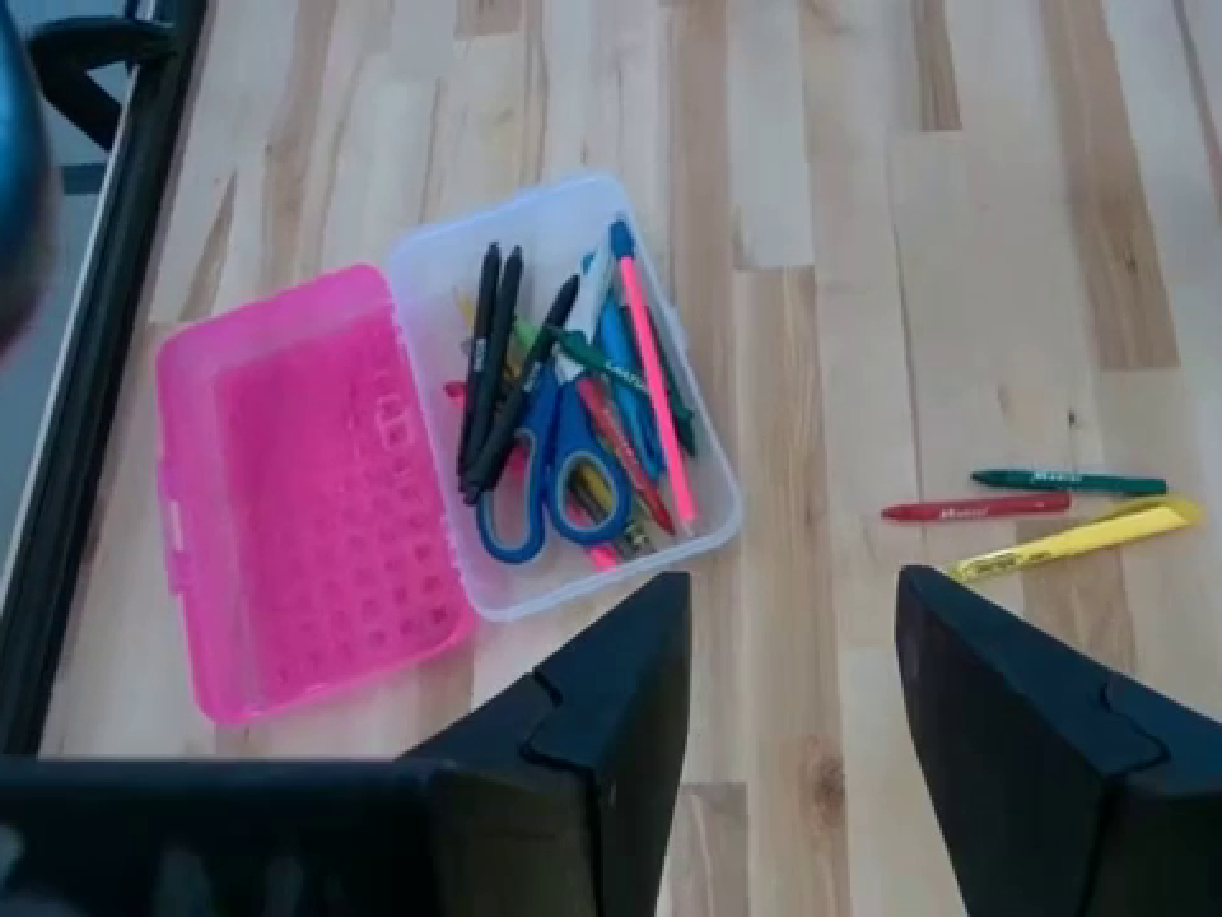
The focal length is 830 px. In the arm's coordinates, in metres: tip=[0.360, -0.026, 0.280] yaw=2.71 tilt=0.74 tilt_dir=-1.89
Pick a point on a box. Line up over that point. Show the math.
Box: at (515, 406)
Going straight down, the gripper lands at: (812, 747)
Offset right in the image ≈ -0.139 m
Offset up in the image ≈ 0.157 m
Image right, in the arm's axes = (cos(yaw), sin(yaw)) = (cos(2.71), sin(2.71)) = (-0.908, 0.418)
Image up, in the arm's axes = (-sin(yaw), cos(yaw)) = (-0.418, -0.908)
Move = offset right * image right + offset up * image up = -0.139 * (-0.908, 0.418) + 0.157 * (-0.418, -0.908) = (0.061, -0.201) m
New position = tip + move = (0.360, -0.026) + (0.061, -0.201) = (0.421, -0.227) m
Distance to move = sqrt(0.061^2 + (-0.201)^2) = 0.210 m
Lined up already (within 0.02 m)? 0.210 >= 0.02, so no
